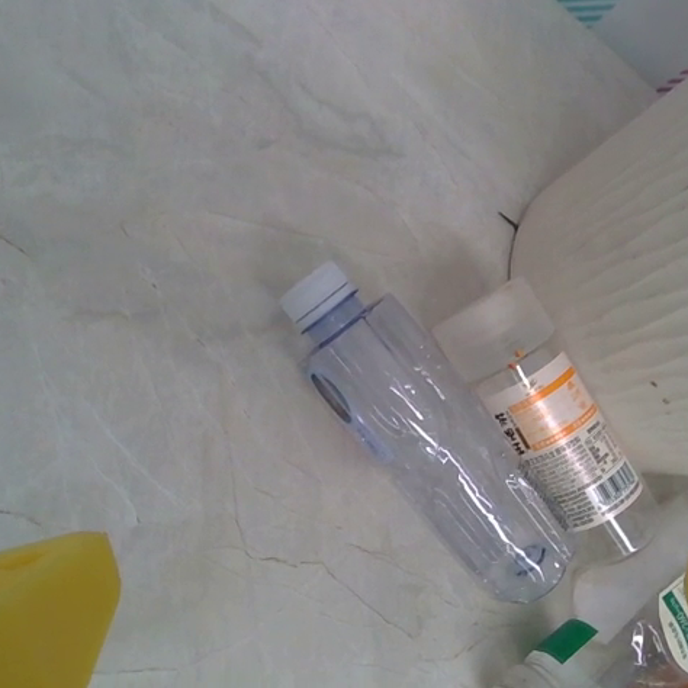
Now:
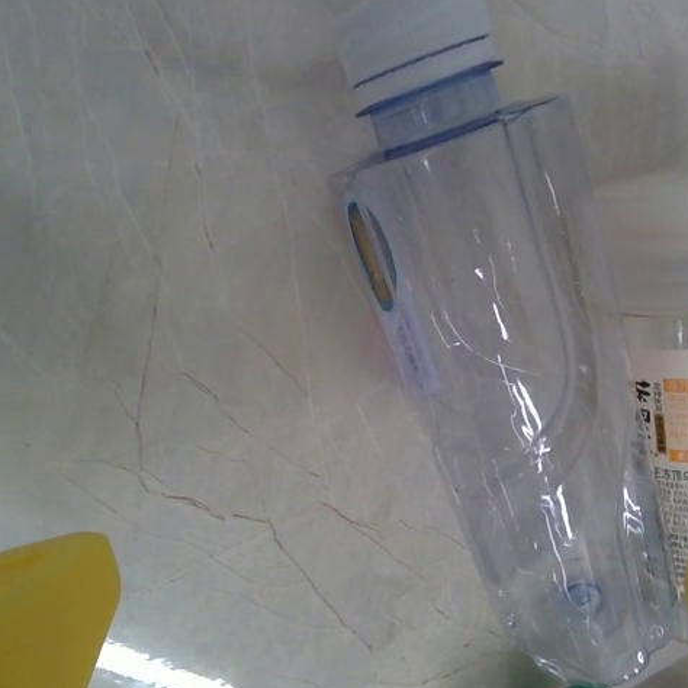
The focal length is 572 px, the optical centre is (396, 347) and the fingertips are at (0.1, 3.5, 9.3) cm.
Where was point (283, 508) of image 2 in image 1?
[327, 552]
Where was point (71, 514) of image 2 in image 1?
[216, 581]
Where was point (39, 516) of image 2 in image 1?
[200, 585]
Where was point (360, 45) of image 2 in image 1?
[293, 306]
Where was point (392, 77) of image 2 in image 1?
[311, 314]
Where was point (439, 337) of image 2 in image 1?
[382, 429]
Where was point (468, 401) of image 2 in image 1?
[410, 461]
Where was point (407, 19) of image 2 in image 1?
[309, 292]
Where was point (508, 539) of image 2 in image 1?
[473, 541]
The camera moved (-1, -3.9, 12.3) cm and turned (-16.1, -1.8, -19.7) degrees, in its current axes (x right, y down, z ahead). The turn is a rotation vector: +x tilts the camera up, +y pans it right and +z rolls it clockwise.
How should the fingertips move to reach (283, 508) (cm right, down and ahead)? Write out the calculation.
Match in image 1: (327, 552)
Lens distortion: small
With the camera's turn undone = (327, 552) rotated by (16.1, 1.8, 19.7) degrees = (313, 356)
Parallax in y = 356 - 508 = -152 px
Pixels from centre = 356 - 347 = 9 px
Depth = (focal length * move down - pixels from centre * move ahead) / parallax = (572 * (-3.9) - 9 * 12.3) / (-152) = (-2230.8 - 110.7) / (-152) = -2341.5 / (-152) = 15.4 cm
Right of the camera = (x - centre x) * depth / focal length = (283 - 396) * 15.4 / 572 = -3.0 cm
Down from the camera = (y - centre y) * depth / focal length = (508 - 347) * 15.4 / 572 = 4.3 cm
From the fingertips = (right, down, depth) - fingertips = (-3.0, 4.3, 15.4) - (0.1, 3.5, 9.3) = (-3.1, 0.8, 6.1) cm
Between the fingers? no
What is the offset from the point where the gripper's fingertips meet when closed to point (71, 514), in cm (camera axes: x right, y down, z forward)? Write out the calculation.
Match in image 1: (216, 581)
Lens distortion: small
With the camera's turn undone = (216, 581) rotated by (16.1, 1.8, 19.7) degrees = (207, 345)
Parallax in y = 345 - 514 = -169 px
Pixels from centre = 345 - 347 = -2 px
Depth = (focal length * move down - pixels from centre * move ahead) / parallax = (572 * (-3.9) - (-2) * 12.3) / (-169) = (-2230.8 - (-24.6)) / (-169) = -2206.2 / (-169) = 13.1 cm
Right of the camera = (x - centre x) * depth / focal length = (71 - 396) * 13.1 / 572 = -7.4 cm
Down from the camera = (y - centre y) * depth / focal length = (514 - 347) * 13.1 / 572 = 3.8 cm
From the fingertips = (right, down, depth) - fingertips = (-7.4, 3.8, 13.1) - (0.1, 3.5, 9.3) = (-7.5, 0.3, 3.8) cm
Between the fingers? no
